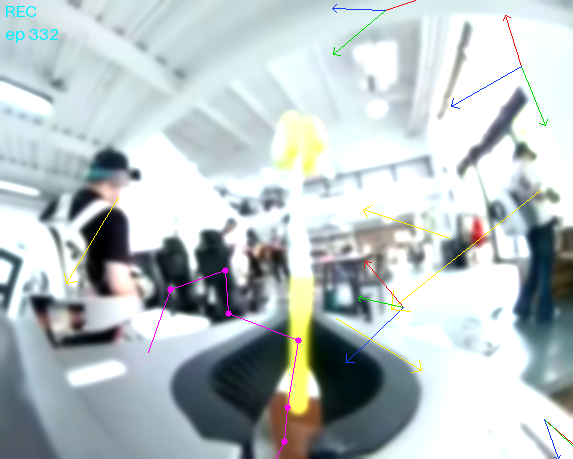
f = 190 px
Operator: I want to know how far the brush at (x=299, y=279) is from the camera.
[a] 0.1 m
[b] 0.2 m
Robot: [a]
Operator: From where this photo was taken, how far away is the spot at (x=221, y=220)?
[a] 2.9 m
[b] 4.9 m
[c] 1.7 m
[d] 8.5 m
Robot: [b]
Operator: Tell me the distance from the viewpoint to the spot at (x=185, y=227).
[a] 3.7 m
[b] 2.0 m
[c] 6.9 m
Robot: [a]
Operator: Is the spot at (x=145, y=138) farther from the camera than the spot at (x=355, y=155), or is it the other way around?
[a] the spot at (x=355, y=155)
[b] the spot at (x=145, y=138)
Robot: [a]
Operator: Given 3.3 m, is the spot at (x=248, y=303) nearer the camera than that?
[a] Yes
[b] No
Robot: [a]
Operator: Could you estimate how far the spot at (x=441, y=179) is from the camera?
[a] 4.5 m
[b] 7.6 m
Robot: [a]
